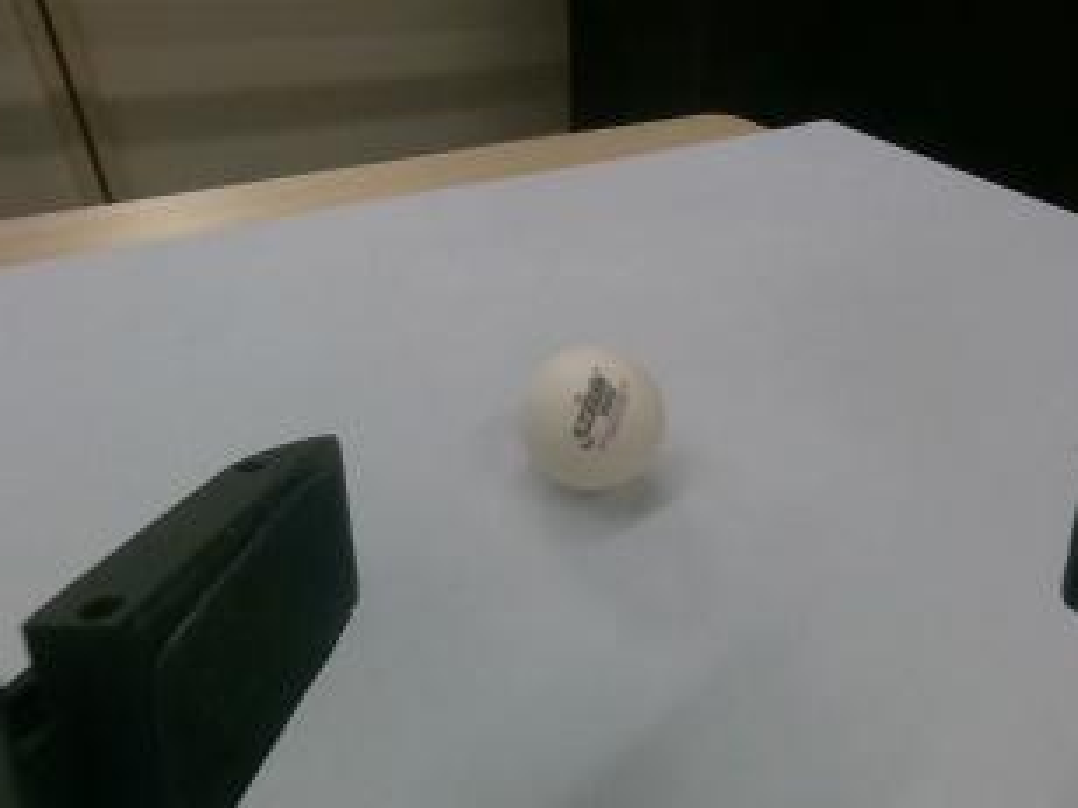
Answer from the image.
Width-wise, the white ball comes in at 3.7 centimeters.
The distance between the lens and the white ball is 19.3 centimeters.
